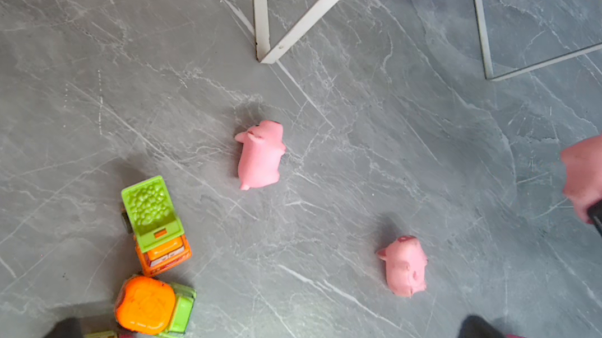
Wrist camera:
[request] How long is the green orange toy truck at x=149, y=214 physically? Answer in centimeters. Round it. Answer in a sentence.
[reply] Lengthwise, the green orange toy truck at x=149, y=214 comes in at around 5 cm.
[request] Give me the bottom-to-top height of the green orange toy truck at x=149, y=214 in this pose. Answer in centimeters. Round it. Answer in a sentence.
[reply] The green orange toy truck at x=149, y=214 stands 4 cm high.
